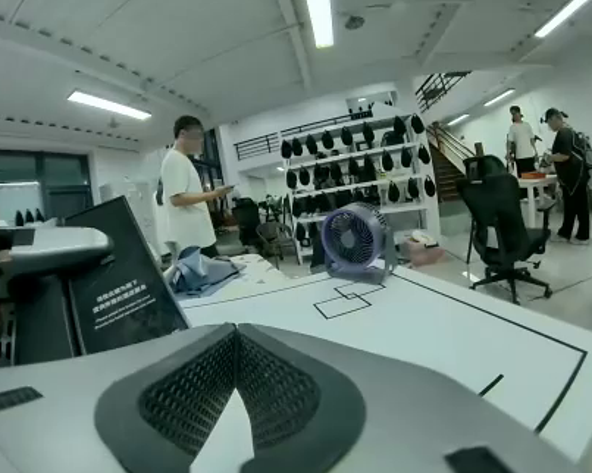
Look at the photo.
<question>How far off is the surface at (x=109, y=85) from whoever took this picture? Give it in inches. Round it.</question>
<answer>72 inches</answer>
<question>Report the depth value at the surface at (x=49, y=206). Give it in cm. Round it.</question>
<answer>228 centimetres</answer>
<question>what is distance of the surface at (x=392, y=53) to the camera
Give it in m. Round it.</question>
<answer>2.89 metres</answer>
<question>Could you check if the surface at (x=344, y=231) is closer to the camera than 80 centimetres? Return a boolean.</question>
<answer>true</answer>
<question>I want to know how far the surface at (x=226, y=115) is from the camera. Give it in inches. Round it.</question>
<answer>143 inches</answer>
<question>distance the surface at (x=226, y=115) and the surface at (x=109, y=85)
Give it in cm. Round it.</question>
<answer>214 centimetres</answer>
